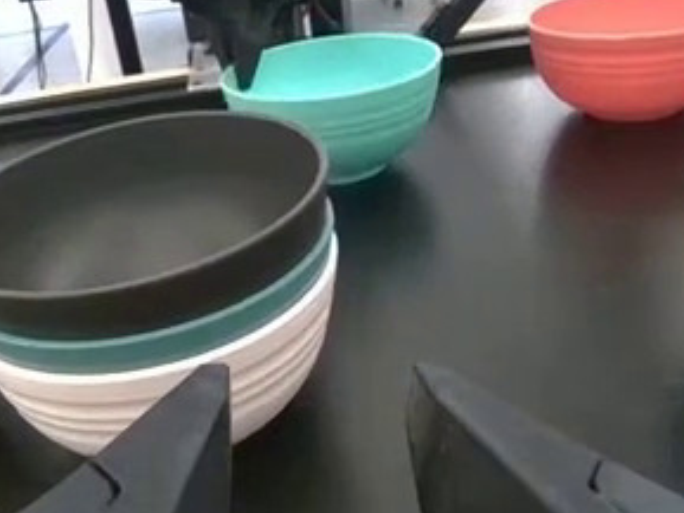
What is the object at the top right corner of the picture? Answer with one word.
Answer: Bowl
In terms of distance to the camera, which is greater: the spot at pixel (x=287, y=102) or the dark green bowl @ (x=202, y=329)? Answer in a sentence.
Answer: Ranking the spot at pixel (x=287, y=102) and the dark green bowl @ (x=202, y=329) by depth, the farther comes out as the spot at pixel (x=287, y=102).
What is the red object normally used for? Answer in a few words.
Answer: Holding or serving food
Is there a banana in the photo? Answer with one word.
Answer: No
